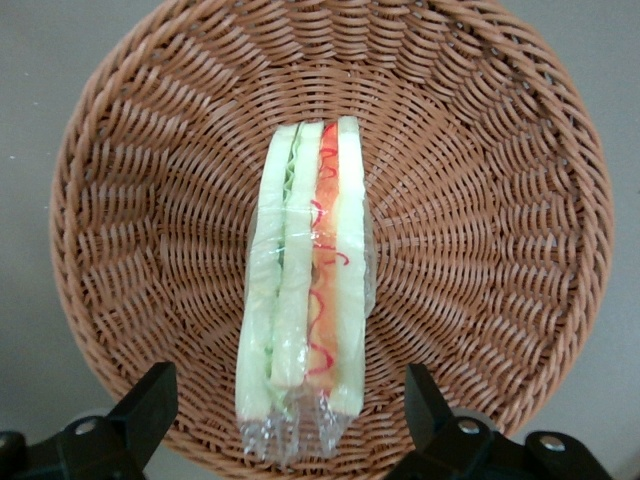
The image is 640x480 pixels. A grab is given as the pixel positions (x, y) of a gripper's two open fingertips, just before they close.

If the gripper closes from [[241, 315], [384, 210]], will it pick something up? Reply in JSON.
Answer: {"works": false, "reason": "slips"}

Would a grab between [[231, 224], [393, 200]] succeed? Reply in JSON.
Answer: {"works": true}

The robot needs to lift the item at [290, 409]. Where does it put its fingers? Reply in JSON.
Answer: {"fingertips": [[226, 292], [392, 277]]}

